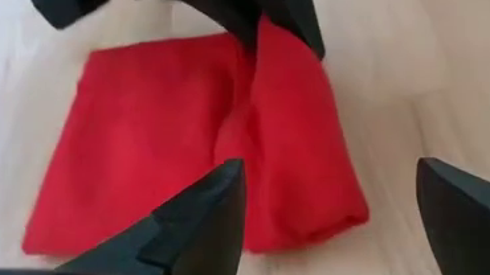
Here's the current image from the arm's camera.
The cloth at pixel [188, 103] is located 12.7 centimeters from the end effector's fingertips.
